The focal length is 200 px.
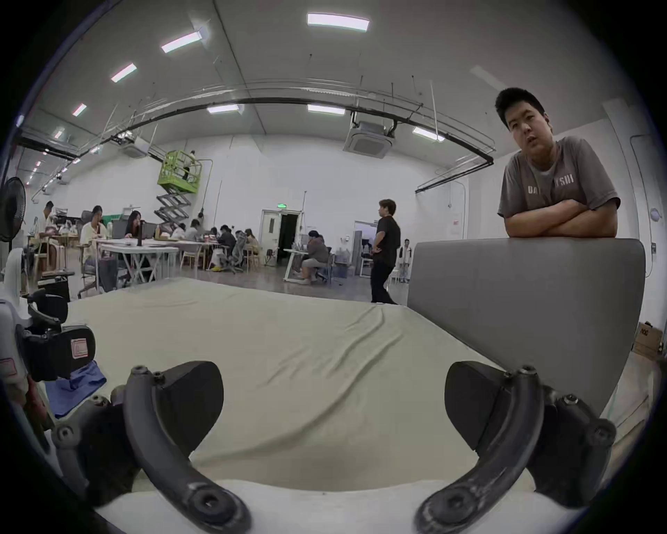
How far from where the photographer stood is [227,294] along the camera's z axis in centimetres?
113.8

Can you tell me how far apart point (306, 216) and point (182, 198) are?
4.81 metres

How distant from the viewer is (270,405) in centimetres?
36.1

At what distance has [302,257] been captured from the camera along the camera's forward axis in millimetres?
4650

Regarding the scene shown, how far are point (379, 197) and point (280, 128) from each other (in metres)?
4.65

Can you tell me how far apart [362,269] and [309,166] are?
438.0 centimetres

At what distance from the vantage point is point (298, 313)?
1028 mm

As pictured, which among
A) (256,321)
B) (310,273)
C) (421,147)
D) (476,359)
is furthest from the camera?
(421,147)

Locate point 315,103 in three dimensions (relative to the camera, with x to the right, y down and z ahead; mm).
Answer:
(-342, -3194, 2990)

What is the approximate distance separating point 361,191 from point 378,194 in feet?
2.25

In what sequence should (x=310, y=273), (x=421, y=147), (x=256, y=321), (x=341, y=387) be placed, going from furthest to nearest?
1. (x=421, y=147)
2. (x=310, y=273)
3. (x=256, y=321)
4. (x=341, y=387)

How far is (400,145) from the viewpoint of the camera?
252.31 inches

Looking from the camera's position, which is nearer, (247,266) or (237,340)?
(237,340)

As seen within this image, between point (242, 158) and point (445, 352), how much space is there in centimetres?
837.8

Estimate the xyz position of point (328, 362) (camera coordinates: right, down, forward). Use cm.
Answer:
(-1.7, 30.4, 58.6)

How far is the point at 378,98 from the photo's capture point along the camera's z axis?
3.83 metres

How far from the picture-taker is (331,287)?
4.63m

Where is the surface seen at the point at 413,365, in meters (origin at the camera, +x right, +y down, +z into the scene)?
(0.280, 0.341, 0.596)

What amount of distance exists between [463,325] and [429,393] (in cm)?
51.7

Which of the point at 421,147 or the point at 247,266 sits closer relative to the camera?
the point at 247,266

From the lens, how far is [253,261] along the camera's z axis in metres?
5.70

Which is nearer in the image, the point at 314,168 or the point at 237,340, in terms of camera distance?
the point at 237,340

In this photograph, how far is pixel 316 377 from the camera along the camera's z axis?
1.631 feet
